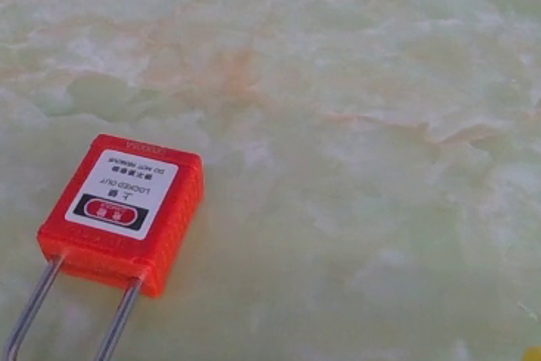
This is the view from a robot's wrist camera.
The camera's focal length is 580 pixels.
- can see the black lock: No.
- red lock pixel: column 123, row 212
